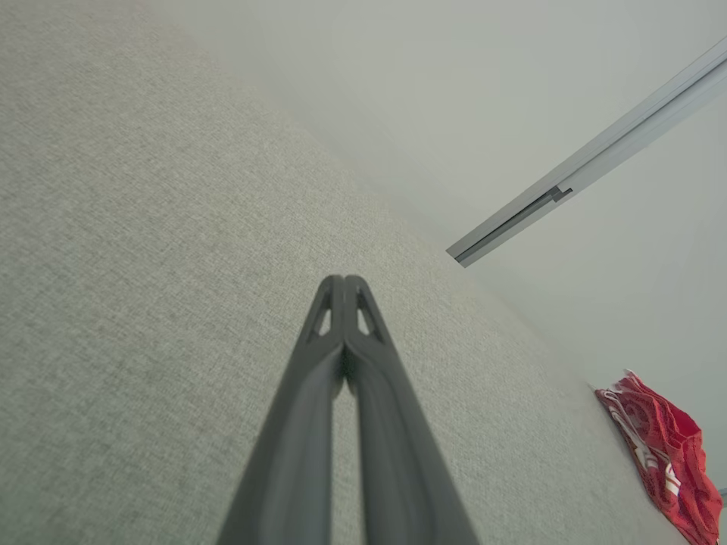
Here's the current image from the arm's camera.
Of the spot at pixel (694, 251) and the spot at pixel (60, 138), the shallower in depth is the spot at pixel (60, 138).
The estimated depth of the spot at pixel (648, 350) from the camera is 86.8 cm.
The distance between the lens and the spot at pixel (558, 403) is 41.0 cm.
